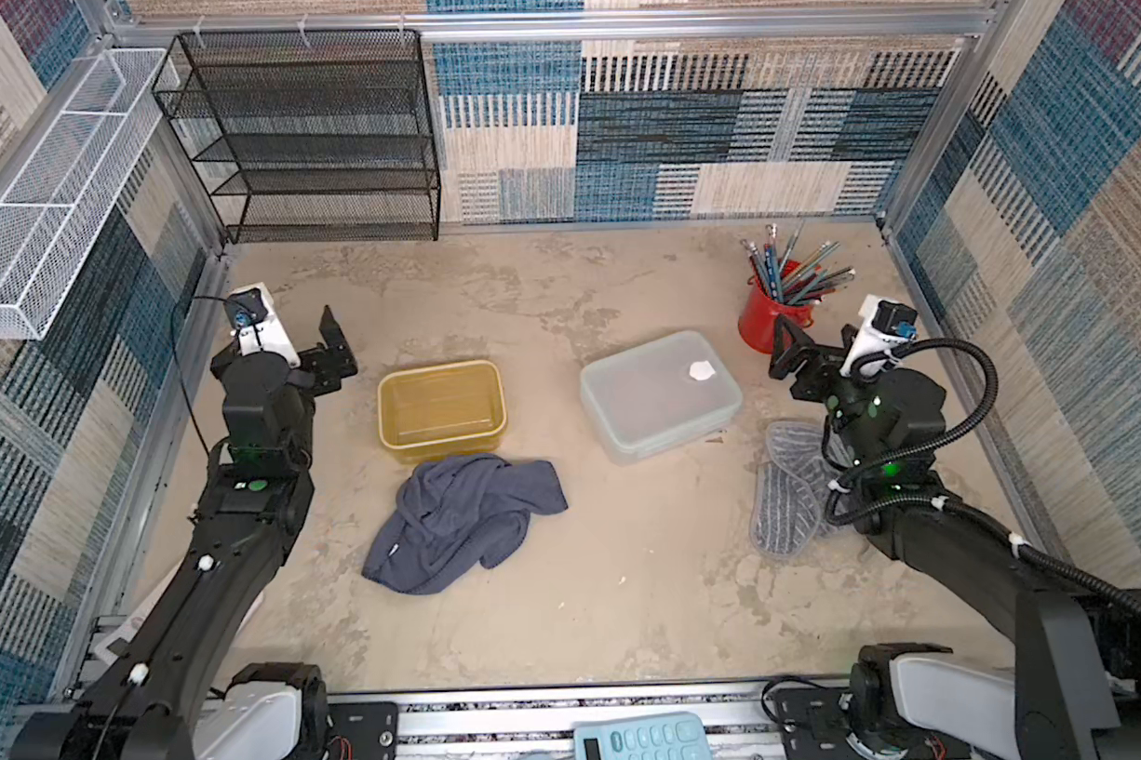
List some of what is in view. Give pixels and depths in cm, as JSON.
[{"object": "dark blue cloth", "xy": [447, 515], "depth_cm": 86.1}, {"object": "black mesh shelf rack", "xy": [283, 134], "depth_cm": 111.3}]
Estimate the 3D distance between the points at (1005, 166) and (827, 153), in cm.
26.2
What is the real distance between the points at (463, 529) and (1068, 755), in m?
0.606
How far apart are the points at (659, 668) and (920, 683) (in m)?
0.278
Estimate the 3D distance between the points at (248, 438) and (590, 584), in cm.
45.9
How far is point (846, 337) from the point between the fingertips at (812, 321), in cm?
4.9
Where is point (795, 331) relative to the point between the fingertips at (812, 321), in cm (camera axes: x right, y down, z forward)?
-4.6, 0.9, -6.9
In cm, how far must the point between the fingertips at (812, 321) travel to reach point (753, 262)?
15.3
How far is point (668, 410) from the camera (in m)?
0.930
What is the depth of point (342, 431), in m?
1.003
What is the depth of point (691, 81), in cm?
106.3
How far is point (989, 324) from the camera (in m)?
1.022
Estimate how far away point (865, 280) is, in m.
1.154
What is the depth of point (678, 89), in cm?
107.7
